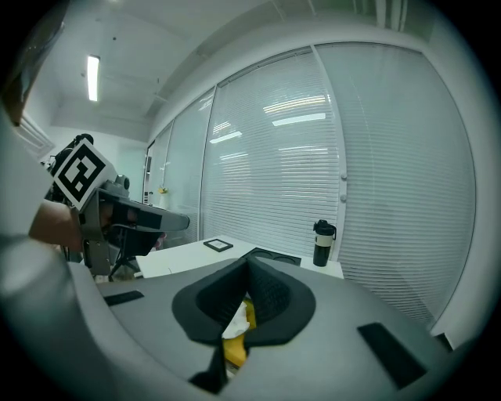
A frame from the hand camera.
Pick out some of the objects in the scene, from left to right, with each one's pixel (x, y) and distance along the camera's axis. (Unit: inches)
1. black tray: [257, 252], 17.7 in
2. black tumbler: [326, 233], 17.5 in

